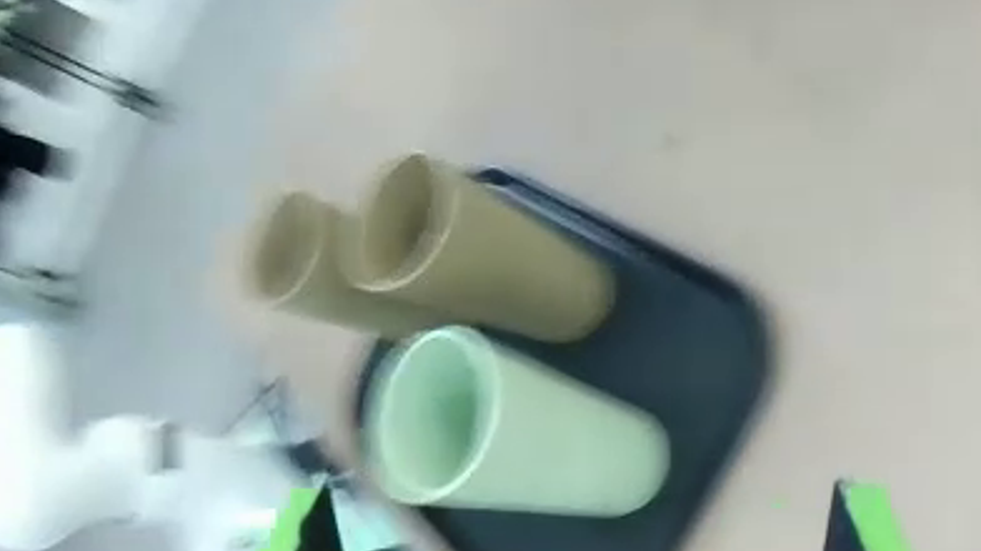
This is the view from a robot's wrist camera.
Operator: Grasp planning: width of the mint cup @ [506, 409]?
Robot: 7.9 centimeters
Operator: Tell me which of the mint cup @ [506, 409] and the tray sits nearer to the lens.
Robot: the mint cup
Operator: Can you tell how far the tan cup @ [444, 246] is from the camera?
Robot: 48.4 centimeters
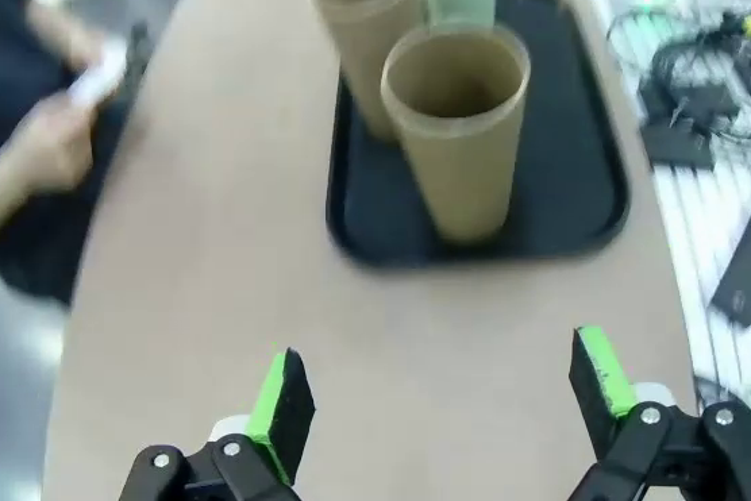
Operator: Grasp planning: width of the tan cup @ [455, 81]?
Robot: 7.6 centimeters
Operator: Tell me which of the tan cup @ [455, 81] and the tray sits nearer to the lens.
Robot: the tan cup
